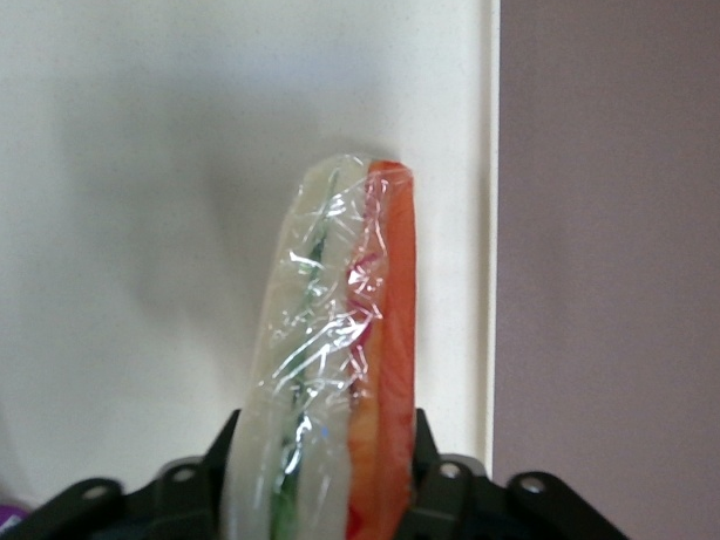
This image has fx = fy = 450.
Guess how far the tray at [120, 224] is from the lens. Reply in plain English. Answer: Approximately 7.7 in.
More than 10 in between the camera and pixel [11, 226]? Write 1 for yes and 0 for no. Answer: 0
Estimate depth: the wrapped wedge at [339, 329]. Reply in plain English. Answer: The depth is 5.0 in.
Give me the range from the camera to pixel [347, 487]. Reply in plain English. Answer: Depth: 4.3 in.
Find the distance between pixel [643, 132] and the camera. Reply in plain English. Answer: It's 7.5 in away.
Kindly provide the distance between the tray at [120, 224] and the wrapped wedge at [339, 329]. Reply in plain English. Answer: ~4.9 in
